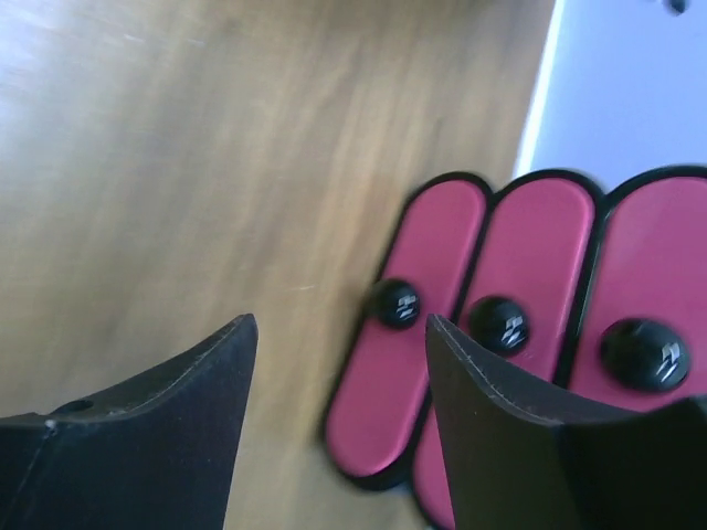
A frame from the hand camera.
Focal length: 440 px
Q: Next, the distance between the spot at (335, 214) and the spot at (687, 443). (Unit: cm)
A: 21.9
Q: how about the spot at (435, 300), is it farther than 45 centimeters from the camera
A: No.
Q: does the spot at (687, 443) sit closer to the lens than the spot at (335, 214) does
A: Yes.
